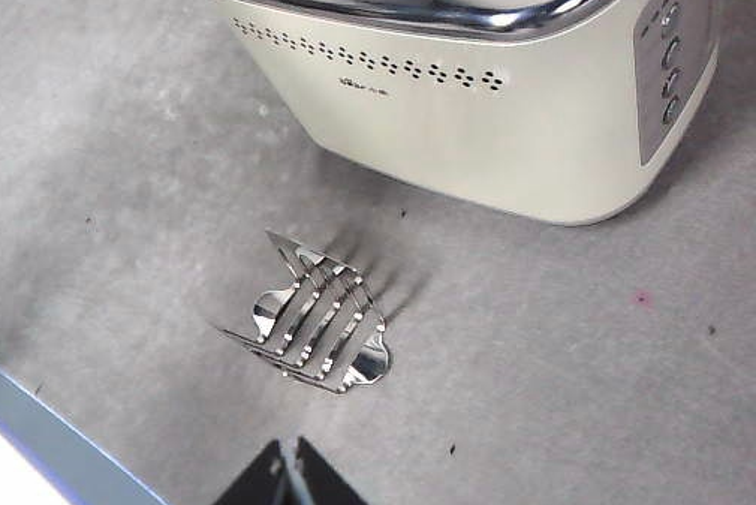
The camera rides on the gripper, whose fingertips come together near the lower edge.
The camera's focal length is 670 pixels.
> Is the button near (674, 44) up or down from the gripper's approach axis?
It's up in the gripper's frame.
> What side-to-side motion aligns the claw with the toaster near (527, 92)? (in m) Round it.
From here, 0.10 metres to the right.
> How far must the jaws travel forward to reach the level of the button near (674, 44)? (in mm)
Around 223 millimetres forward.
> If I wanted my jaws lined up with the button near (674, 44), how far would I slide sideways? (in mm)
It's 172 millimetres to the right.
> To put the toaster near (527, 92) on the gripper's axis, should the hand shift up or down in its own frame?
It's up in the gripper's frame.
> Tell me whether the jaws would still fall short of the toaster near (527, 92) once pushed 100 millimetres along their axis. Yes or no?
Yes.
